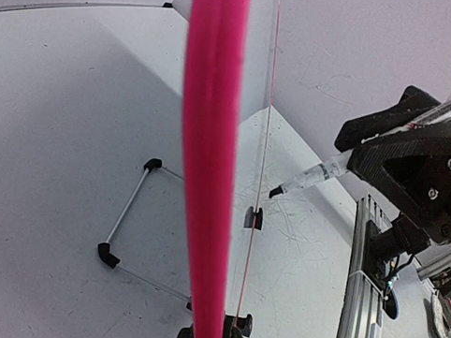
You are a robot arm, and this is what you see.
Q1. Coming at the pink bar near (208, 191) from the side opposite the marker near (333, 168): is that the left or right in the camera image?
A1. Left

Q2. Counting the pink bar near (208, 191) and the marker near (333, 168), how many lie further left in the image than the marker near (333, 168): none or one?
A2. One

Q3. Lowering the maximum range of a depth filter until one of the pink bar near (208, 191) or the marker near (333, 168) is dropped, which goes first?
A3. The marker

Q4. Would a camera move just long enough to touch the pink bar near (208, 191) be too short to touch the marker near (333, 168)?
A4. Yes

